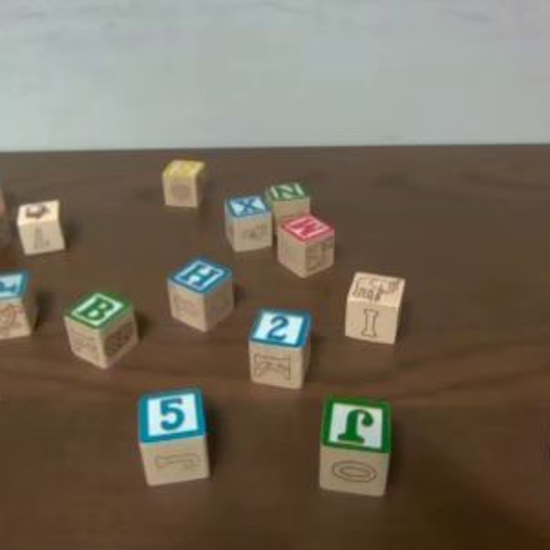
**Can you estimate how wide the cube near (x=200, y=287) actually is? Round it. Say it as you would aloud.**
four centimetres

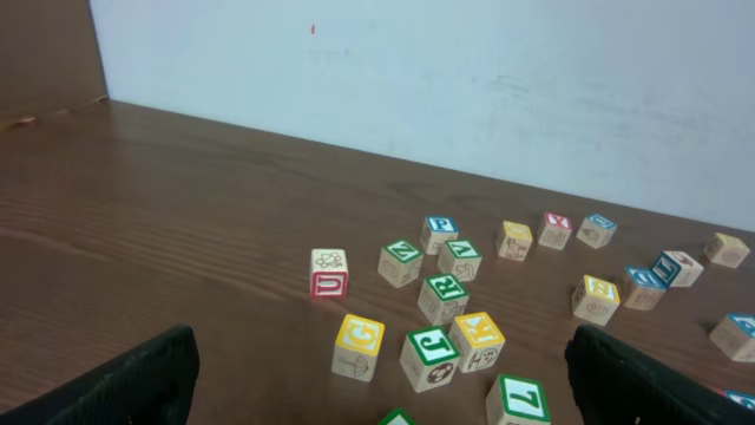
**Can you estimate how wide the wooden block near (x=399, y=265) actually is? Round it. Say it as you would aloud.**
four centimetres

